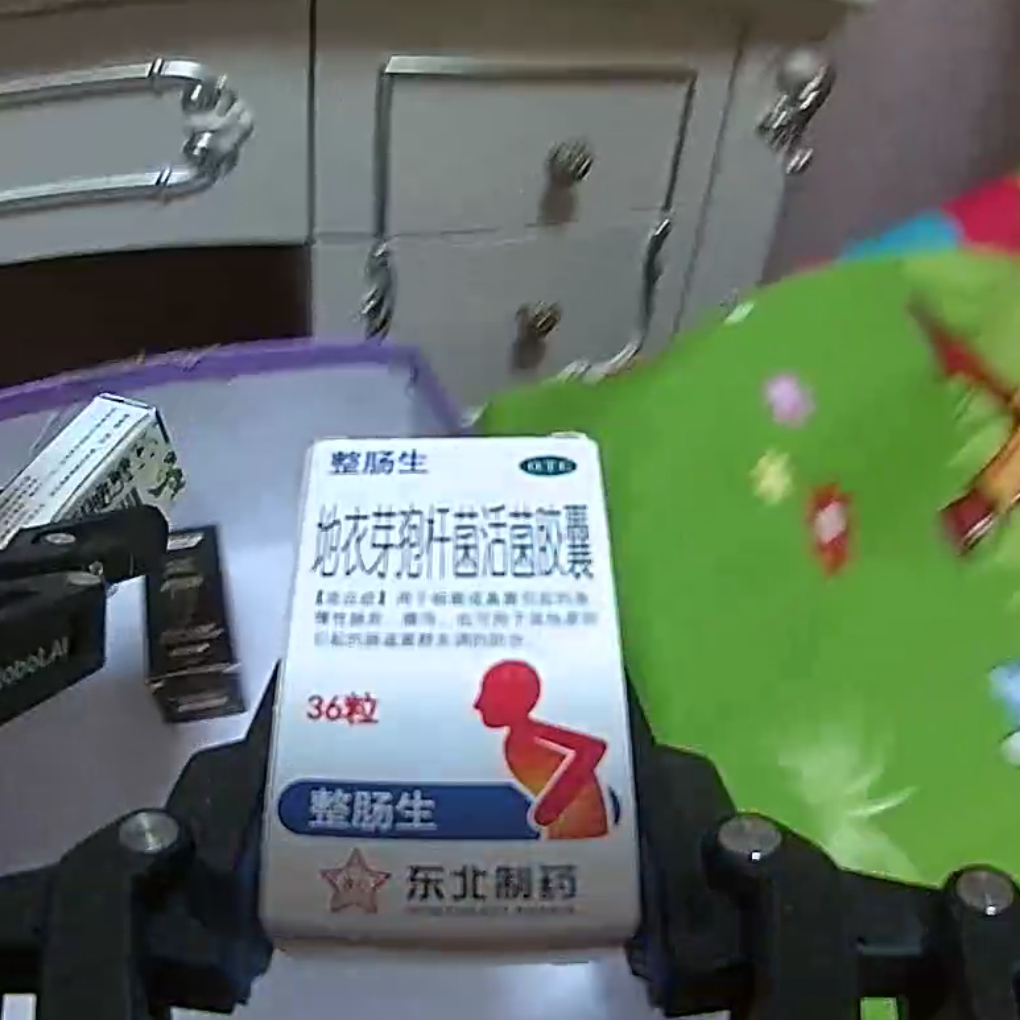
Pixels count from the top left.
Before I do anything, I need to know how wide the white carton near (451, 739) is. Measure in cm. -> 4.1 cm
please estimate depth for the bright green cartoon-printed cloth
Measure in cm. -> 28.1 cm
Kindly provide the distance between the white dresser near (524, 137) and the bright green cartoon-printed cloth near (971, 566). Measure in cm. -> 32.9 cm
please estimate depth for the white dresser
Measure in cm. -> 44.1 cm
